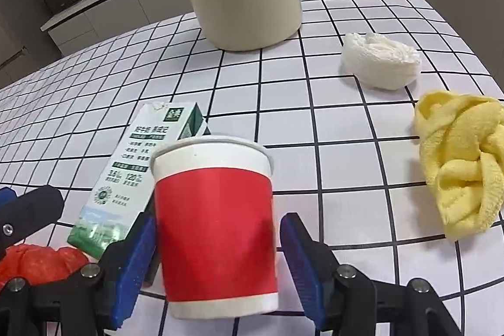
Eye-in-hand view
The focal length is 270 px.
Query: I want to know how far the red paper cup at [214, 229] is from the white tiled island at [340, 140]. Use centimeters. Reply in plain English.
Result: The red paper cup at [214, 229] and the white tiled island at [340, 140] are 12.1 cm apart.
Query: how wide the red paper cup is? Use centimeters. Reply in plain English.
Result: The real-world width of the red paper cup is close to 5.0 cm.
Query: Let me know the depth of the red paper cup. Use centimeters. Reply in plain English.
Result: As far as I can tell, the red paper cup is 9.9 cm from the camera.
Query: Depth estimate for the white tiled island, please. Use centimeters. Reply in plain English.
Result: Relative to the camera, the white tiled island sits at a depth of 17.3 cm.
